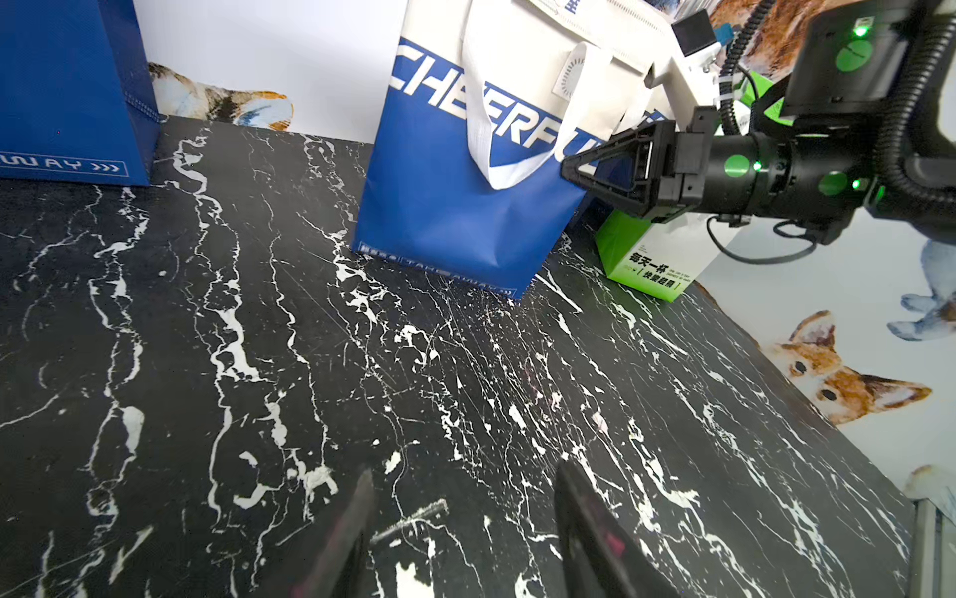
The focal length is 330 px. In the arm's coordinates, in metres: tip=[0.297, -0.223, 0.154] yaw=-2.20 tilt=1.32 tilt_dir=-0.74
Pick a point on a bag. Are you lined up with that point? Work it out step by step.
Bag: pixel (456, 207)
Going straight down, the gripper lands at: (368, 577)
Gap right in the picture ≈ 0.014 m
Gap up in the picture ≈ 0.246 m
Picture right, in the arm's axes = (cos(yaw), sin(yaw)) = (cos(-2.20), sin(-2.20)) = (-0.589, -0.808)
Picture up, in the arm's axes = (-sin(yaw), cos(yaw)) = (0.808, -0.589)
Move = gap right · picture right + gap up · picture up = 0.014 · (-0.589, -0.808) + 0.246 · (0.808, -0.589) = (0.191, -0.156) m
New position = tip + move = (0.297, -0.223) + (0.191, -0.156) = (0.488, -0.379) m
Length of the move = √(0.191² + (-0.156)²) = 0.247 m
Lined up (within 0.02 m)? 0.247 ≥ 0.02, so no
